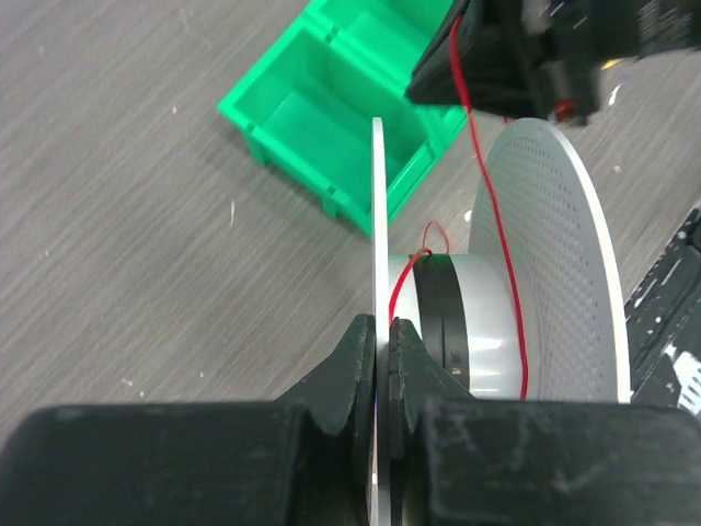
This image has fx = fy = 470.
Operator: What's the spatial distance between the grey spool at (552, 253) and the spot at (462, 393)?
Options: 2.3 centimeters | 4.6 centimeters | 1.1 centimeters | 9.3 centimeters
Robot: 9.3 centimeters
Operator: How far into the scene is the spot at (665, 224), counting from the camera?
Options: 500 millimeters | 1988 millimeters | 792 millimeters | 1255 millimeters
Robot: 500 millimeters
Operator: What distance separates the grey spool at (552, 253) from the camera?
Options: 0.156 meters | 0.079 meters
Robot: 0.156 meters
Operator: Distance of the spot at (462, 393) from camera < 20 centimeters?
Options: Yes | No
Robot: Yes
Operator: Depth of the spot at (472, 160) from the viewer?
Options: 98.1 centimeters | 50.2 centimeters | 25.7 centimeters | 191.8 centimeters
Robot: 50.2 centimeters
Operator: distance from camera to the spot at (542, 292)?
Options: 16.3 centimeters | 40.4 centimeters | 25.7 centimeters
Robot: 16.3 centimeters
